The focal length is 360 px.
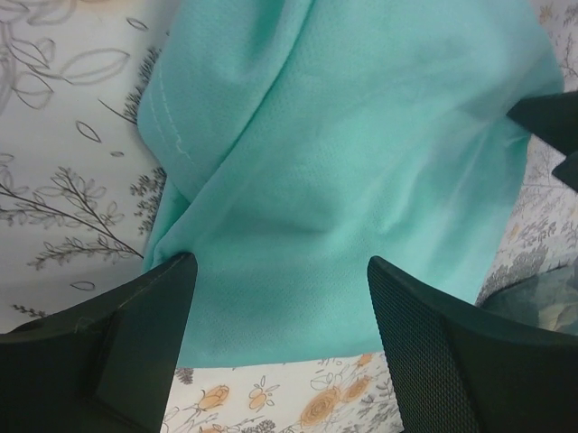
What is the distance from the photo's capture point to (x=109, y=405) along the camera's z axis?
0.079m

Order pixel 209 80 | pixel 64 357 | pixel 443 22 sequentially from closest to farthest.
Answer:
pixel 64 357 → pixel 209 80 → pixel 443 22

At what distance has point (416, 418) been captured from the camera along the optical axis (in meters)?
0.094

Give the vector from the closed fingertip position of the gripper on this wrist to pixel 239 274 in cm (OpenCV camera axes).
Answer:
(-1.7, 0.6, 0.7)

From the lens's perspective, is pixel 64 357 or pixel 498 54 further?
pixel 498 54

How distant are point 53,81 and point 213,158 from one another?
0.172ft

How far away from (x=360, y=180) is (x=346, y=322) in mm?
77

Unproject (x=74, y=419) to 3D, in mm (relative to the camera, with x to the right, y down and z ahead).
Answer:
(-41, 39, 69)

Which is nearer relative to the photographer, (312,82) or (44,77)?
(44,77)

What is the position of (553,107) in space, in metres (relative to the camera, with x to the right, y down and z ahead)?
(0.162, -0.067, 0.209)

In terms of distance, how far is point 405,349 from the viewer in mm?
103

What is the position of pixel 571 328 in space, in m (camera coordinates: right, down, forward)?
(0.274, 0.103, 0.332)

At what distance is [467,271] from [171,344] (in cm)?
20.2

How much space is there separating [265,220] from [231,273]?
0.093 feet

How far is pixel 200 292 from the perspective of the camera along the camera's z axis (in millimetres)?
152

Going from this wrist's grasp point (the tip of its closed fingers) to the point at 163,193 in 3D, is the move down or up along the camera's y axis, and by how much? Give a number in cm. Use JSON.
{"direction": "up", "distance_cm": 2.8}

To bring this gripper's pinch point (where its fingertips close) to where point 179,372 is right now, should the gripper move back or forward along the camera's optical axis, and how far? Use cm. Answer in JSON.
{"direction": "forward", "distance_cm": 3.3}

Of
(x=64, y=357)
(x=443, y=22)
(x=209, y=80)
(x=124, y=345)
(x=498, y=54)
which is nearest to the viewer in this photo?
(x=64, y=357)

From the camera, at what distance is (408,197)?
0.195 meters

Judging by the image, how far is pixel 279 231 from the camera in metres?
0.156

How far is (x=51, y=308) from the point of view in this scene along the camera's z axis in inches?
5.18

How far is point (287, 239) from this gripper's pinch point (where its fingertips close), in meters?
0.015

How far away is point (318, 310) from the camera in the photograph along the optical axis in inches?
7.00

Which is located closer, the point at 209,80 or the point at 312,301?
the point at 209,80

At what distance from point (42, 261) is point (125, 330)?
0.060m

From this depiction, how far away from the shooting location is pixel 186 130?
120mm

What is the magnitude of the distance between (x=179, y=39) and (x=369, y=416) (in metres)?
0.371
